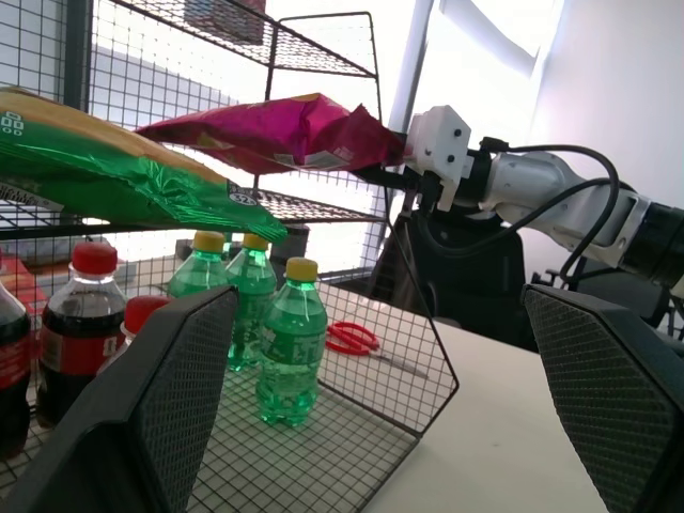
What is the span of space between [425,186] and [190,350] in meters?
0.28

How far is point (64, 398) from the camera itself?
11.97 inches

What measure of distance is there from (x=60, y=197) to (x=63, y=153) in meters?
0.02

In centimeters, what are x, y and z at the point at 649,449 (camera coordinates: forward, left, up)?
(6.2, -4.6, -2.8)

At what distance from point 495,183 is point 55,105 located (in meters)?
0.30

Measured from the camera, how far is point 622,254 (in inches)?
12.97

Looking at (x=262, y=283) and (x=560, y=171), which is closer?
(x=560, y=171)

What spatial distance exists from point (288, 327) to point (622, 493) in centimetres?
30.9

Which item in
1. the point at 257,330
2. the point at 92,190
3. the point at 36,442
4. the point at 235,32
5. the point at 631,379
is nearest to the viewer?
the point at 631,379

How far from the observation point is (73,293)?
299 mm

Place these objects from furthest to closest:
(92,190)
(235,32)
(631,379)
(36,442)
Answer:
(235,32)
(36,442)
(92,190)
(631,379)

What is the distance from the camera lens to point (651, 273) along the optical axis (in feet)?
1.08

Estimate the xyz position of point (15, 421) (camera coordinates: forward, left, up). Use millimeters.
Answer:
(277, 218, -108)

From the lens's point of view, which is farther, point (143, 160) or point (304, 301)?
point (304, 301)

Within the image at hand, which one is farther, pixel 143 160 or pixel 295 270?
pixel 295 270

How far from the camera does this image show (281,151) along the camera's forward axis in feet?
0.90

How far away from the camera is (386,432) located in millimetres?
410

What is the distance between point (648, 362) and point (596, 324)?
1.2cm

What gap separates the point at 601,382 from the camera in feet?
0.24

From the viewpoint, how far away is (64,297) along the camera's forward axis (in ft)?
0.98

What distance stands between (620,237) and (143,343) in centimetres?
36.7

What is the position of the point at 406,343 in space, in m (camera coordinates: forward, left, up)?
(0.633, -0.099, -0.126)

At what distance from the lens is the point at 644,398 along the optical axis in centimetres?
6.3
